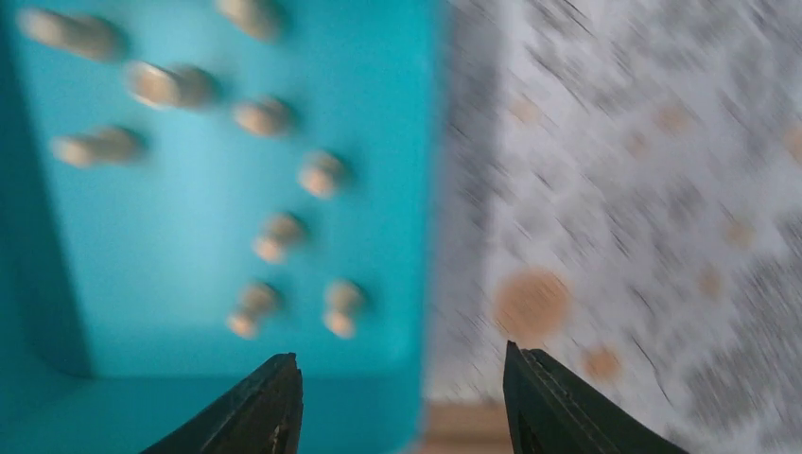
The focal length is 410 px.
What is the forward (approach-axis) distance from the jaw tips to the teal tray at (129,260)?
A. 0.048 m
B. 0.155 m
C. 0.086 m
C. 0.086 m
Must the end effector translate rightward to align with the teal tray?
A. No
B. Yes
A. No
